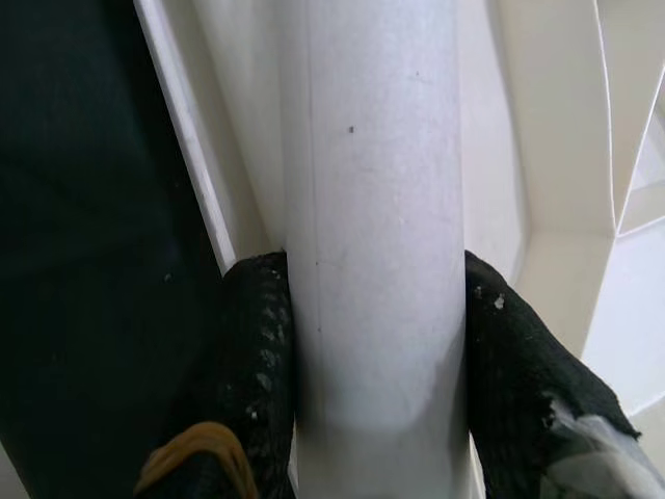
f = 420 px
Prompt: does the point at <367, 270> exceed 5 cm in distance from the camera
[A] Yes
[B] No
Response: A

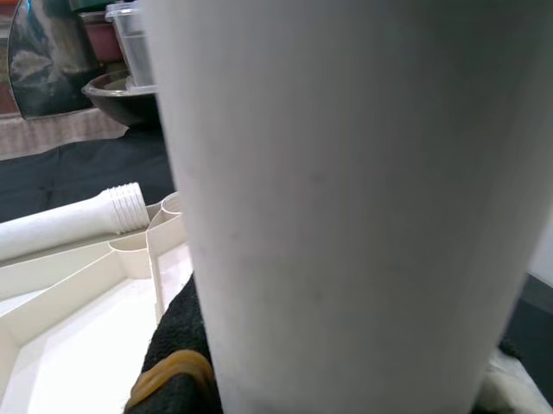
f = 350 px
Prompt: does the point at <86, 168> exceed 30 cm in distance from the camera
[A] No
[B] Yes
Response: B

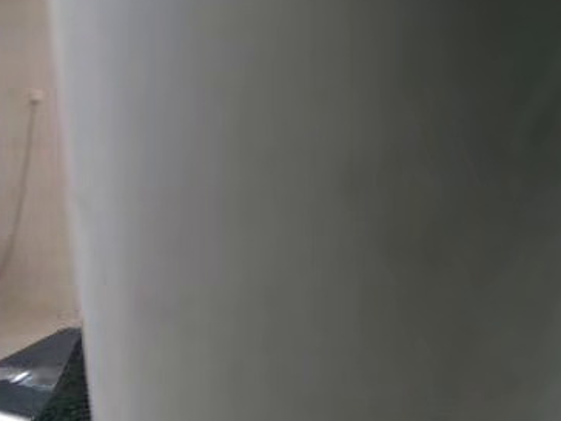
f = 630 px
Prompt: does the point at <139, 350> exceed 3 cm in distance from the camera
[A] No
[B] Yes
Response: B

